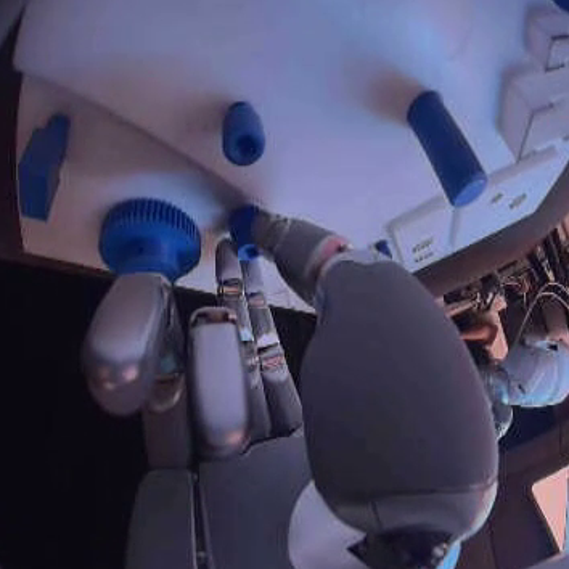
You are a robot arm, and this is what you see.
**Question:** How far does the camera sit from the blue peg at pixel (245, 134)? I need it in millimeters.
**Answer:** I'd estimate 59 millimetres.

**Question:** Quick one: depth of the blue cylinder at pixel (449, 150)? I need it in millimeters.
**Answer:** Its depth is about 58 millimetres.

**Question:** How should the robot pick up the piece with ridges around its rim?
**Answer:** Grip it gently by opposite sides of its rim and lift it straight without squeezing hard on the teeth.

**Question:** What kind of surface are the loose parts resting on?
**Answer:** A pale, smooth tabletop

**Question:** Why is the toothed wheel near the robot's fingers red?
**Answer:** It isn't red; the toothed wheel is blue.

